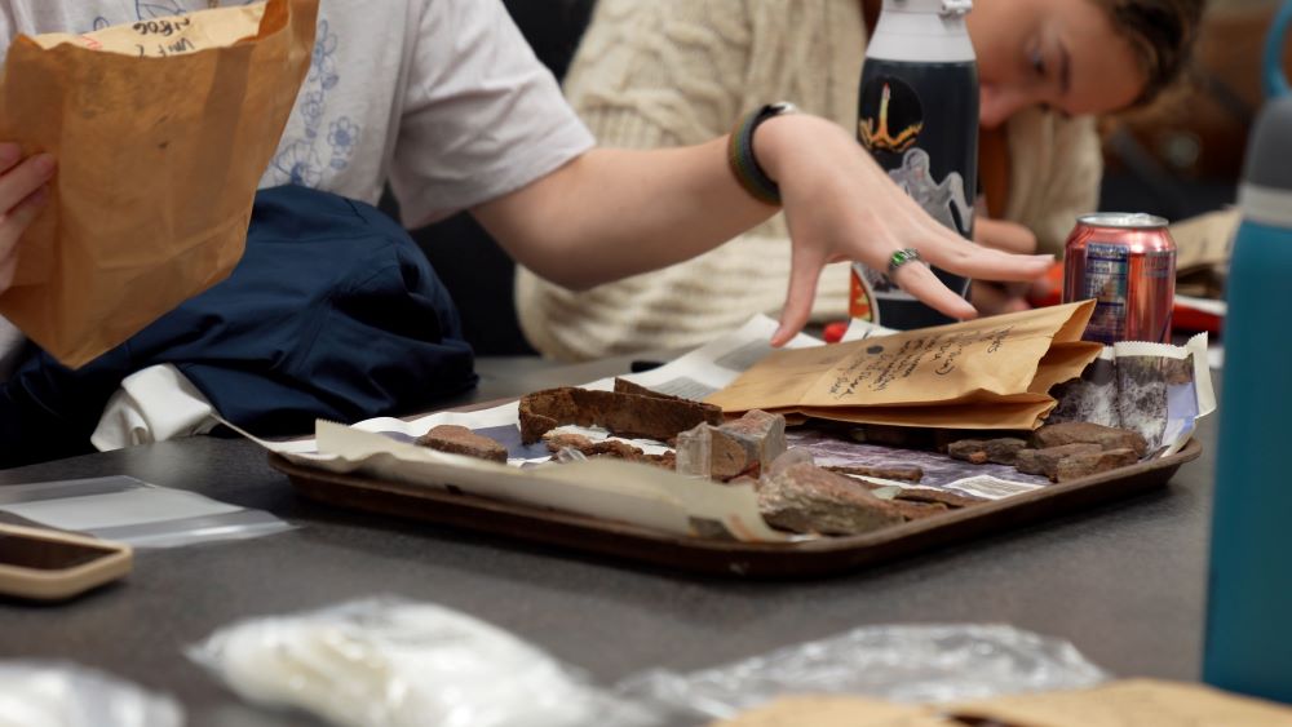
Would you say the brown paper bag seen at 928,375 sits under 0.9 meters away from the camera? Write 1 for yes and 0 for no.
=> 0
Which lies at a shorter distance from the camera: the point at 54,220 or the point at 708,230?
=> point at 54,220
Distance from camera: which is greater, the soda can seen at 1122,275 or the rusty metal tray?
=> soda can
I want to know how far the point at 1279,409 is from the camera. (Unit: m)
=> 0.96
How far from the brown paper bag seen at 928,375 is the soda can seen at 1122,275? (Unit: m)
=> 0.14
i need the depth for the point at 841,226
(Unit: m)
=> 1.46
